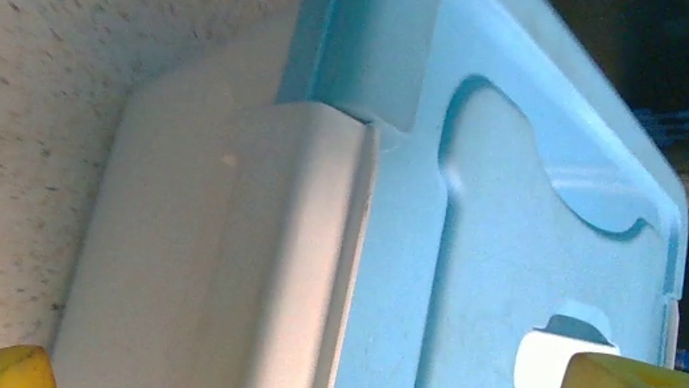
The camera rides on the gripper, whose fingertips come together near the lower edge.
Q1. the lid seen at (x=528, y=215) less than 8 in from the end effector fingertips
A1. yes

